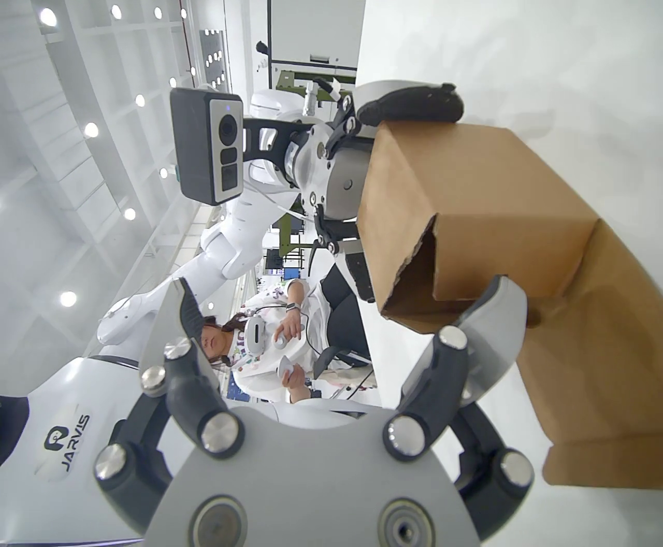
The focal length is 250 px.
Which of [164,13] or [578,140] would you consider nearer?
[578,140]

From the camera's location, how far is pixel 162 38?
14.702ft

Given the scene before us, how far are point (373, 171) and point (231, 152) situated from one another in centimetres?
9.9

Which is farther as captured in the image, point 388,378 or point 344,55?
point 344,55

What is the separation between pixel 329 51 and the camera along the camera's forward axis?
1.199 meters

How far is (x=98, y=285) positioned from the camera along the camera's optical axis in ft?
12.984

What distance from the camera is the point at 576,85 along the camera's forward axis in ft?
0.333

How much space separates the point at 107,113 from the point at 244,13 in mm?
3192

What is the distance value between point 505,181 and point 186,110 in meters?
0.173

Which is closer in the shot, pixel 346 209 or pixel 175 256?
pixel 346 209

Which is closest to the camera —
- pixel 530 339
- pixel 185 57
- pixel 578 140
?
pixel 578 140

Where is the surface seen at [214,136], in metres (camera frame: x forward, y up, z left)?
(0.150, 0.075, 0.072)

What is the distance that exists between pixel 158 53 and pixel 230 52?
4.546 feet

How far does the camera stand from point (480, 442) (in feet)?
0.237

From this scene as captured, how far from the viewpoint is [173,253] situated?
5346mm

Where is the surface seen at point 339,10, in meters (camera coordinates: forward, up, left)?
(1.095, 1.148, -0.036)

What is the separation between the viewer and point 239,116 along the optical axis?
0.163 m

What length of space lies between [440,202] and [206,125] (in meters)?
0.138

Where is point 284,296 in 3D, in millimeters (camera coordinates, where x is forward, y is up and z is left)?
(1071, -168, 205)

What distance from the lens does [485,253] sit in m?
0.096

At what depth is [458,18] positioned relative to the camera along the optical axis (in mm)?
176

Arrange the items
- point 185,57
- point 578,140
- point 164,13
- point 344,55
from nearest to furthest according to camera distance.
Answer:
point 578,140 → point 344,55 → point 164,13 → point 185,57
